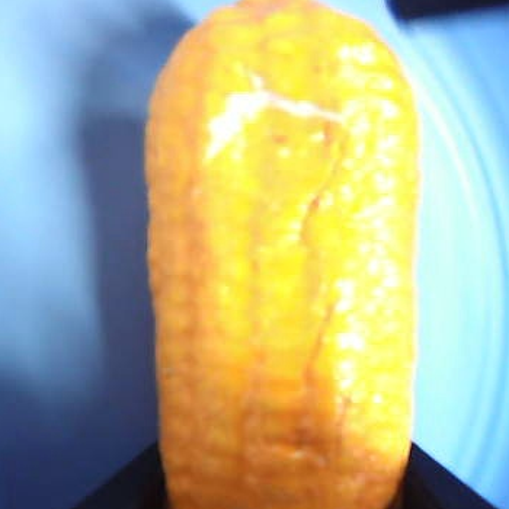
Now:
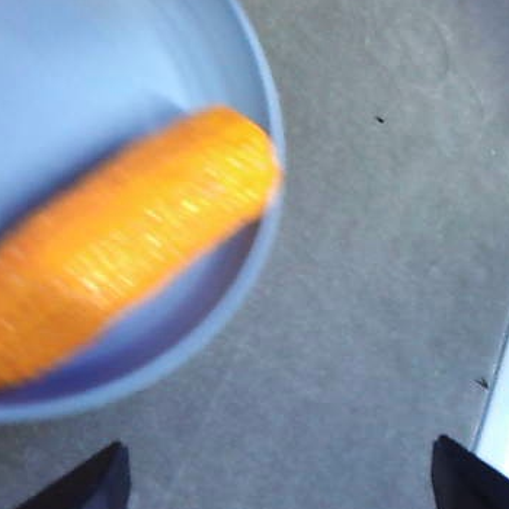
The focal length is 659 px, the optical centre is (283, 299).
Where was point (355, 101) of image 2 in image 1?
hidden
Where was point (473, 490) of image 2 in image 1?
on the gripper
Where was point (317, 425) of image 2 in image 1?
hidden
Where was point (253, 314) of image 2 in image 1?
hidden
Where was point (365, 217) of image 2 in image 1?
hidden
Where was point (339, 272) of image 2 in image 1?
hidden
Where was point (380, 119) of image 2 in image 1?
hidden
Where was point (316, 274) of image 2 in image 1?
hidden
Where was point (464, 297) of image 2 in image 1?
out of view
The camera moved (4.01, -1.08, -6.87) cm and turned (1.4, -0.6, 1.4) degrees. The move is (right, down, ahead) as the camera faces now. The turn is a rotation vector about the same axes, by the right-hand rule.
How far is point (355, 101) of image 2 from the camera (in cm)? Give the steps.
Same point in image 1: hidden, so can't triangulate
Depth by eye ≈ 37.8 cm
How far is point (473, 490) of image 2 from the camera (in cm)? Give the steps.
Same point in image 1: it moves with the camera, so can't triangulate
Depth by eye ≈ 9.8 cm
